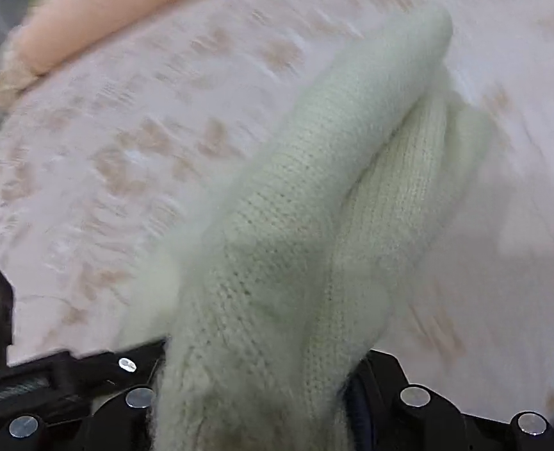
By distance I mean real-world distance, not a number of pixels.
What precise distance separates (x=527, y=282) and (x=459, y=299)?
2.04 inches

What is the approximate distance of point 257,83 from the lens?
18.82 inches

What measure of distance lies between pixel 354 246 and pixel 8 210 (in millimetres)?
642

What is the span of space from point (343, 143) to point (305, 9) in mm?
556

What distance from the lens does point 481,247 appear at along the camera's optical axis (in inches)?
10.38

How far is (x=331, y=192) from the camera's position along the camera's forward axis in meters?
0.101

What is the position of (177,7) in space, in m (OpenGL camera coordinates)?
(-0.215, 0.472, -0.754)

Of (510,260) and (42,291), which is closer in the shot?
(510,260)

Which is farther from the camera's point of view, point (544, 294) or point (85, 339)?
point (85, 339)

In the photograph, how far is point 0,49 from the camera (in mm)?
1455

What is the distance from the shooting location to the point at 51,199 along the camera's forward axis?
51.1cm

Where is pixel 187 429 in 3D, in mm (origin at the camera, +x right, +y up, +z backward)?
(-17, -40, -69)

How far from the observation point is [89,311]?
14.35 inches

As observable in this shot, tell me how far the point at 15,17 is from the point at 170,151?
77.25 inches

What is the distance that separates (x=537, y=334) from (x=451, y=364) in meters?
0.063

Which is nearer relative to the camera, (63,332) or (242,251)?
(242,251)

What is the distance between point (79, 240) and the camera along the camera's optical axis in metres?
0.435

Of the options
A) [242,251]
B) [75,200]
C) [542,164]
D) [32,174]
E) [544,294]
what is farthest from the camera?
[32,174]

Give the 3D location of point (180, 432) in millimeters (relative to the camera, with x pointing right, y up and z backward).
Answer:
(-19, -40, -68)

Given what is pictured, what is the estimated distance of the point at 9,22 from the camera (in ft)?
5.011

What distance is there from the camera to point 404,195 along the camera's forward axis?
113mm

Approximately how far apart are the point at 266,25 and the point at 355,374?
0.590 m

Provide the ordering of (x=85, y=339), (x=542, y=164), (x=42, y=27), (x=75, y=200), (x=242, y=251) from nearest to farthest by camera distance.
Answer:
1. (x=242, y=251)
2. (x=542, y=164)
3. (x=85, y=339)
4. (x=75, y=200)
5. (x=42, y=27)
